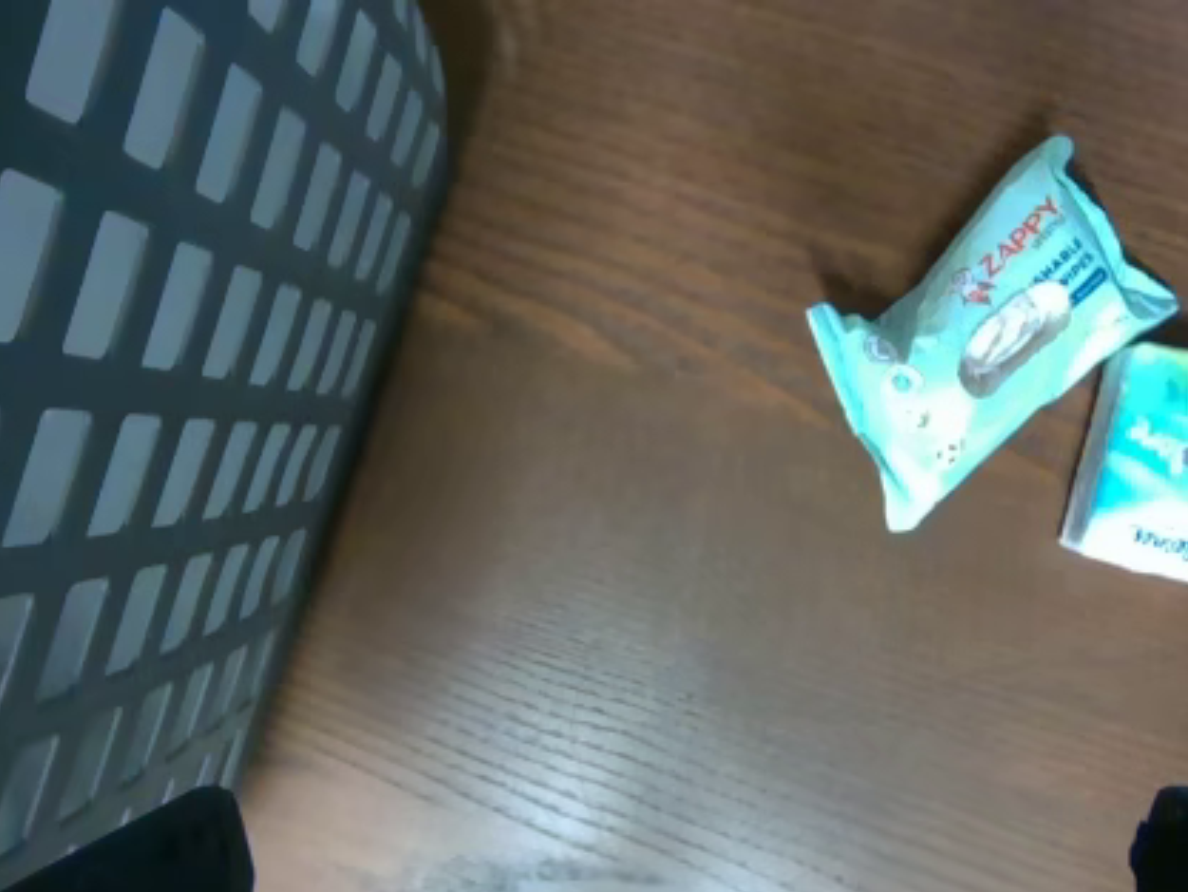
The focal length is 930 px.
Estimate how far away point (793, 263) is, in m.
0.339
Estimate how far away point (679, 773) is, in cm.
34.9
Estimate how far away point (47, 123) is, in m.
0.138
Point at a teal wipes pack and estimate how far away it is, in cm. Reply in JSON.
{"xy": [1032, 300], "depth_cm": 29.6}
